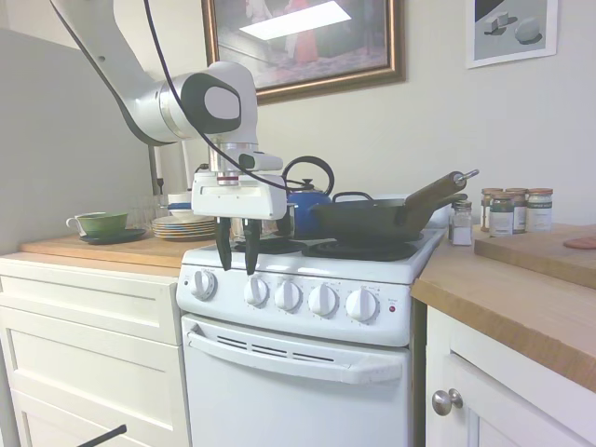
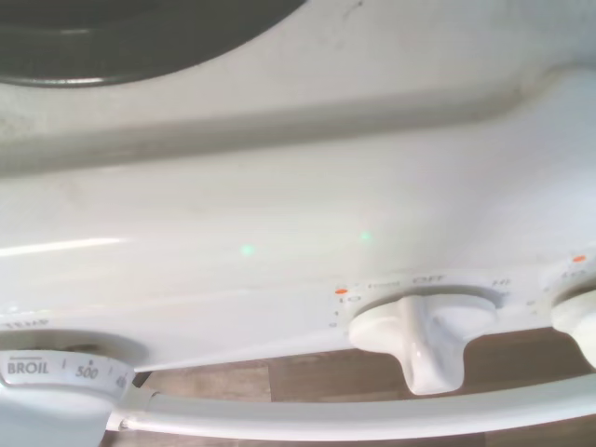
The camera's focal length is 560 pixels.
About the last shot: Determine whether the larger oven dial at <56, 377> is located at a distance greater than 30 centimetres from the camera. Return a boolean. False
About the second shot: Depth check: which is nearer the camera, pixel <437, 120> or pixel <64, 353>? Pixel <437, 120>.
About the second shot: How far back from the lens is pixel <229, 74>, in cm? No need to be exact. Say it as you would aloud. Fourteen centimetres.
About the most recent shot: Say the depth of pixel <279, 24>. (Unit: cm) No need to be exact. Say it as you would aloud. Fourteen centimetres.
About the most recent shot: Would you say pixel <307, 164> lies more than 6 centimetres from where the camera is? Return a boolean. True
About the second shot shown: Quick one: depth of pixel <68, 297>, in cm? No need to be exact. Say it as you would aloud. Fifteen centimetres.
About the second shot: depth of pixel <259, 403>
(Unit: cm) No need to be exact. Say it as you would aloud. Twenty-nine centimetres.
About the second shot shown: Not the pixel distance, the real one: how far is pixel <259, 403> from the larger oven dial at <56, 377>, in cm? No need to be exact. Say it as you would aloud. Fourteen centimetres.
